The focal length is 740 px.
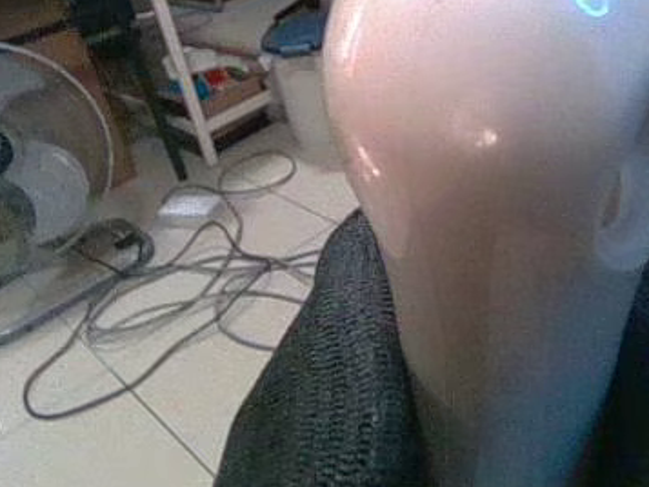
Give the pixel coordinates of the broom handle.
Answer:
(519, 117)

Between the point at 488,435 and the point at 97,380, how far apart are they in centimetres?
128.5

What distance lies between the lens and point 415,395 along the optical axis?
0.210ft

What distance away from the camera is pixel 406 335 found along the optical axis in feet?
0.202

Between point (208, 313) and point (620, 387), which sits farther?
point (208, 313)

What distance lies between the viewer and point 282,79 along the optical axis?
166.6 centimetres

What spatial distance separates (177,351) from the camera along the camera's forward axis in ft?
4.223

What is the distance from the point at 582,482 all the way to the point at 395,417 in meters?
0.023

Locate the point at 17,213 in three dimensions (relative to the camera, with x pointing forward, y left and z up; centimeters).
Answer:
(146.4, 57.1, 5.9)

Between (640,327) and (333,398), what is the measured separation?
0.029 metres

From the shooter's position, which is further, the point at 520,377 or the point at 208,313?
the point at 208,313

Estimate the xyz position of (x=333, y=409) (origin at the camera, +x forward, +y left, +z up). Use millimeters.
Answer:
(62, -1, -14)

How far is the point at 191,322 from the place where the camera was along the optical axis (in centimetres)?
134.2

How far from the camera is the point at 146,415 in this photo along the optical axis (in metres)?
1.187

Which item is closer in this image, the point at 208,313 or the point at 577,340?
the point at 577,340

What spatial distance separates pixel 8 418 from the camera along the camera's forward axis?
1249 mm

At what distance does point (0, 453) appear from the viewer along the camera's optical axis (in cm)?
119.0

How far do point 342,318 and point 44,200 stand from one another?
4.721ft
